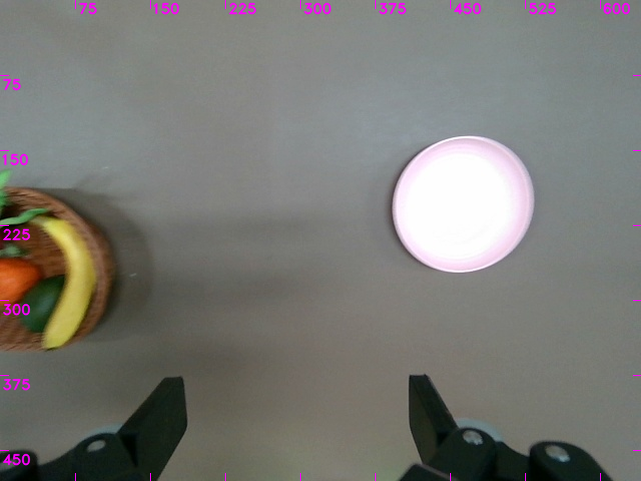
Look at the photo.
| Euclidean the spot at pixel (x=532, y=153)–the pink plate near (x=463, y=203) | 12.3 cm |
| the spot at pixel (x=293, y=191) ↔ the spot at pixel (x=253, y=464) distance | 48.0 cm |
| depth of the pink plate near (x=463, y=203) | 56.7 cm |
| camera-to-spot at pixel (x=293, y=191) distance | 58.4 cm |
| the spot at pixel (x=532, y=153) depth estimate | 55.9 cm |
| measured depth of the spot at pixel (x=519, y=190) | 55.3 cm |
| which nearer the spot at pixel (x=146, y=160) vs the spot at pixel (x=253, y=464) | The spot at pixel (x=146, y=160) |
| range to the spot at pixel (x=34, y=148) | 58.8 cm |
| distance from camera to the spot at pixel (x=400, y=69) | 54.6 cm |
